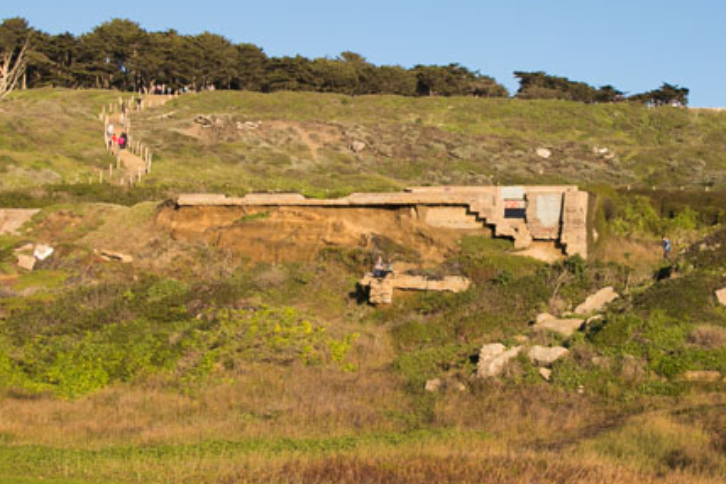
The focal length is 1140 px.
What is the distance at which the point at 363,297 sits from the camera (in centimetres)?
2980

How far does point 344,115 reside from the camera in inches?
3077

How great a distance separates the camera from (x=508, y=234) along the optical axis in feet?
107

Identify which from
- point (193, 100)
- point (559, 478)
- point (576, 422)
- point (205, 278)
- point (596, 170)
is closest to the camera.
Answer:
point (559, 478)

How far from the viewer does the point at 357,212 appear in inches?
1325

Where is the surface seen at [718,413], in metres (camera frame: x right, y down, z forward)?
(5.95, 2.90, 18.68)

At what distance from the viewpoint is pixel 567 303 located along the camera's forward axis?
27.0 meters

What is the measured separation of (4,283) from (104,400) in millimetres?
8022

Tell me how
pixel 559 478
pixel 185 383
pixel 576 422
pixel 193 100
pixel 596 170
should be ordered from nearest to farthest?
pixel 559 478
pixel 576 422
pixel 185 383
pixel 596 170
pixel 193 100

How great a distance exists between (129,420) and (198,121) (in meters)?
48.7

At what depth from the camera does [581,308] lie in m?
26.3

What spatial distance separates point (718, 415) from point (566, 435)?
2634 millimetres

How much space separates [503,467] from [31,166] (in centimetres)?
3943

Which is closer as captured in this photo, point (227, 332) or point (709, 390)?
point (709, 390)

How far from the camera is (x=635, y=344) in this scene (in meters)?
22.8

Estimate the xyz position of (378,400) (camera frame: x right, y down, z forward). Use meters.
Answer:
(0.35, 3.20, 23.53)

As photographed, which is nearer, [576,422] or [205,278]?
[576,422]

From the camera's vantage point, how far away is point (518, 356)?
23.4 m

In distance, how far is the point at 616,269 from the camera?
2880 cm

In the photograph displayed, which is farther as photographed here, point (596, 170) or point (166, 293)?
point (596, 170)

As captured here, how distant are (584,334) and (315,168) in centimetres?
3739

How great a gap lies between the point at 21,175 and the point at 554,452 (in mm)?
36876

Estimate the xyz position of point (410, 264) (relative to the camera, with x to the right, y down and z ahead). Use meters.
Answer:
(1.33, 0.62, 31.36)
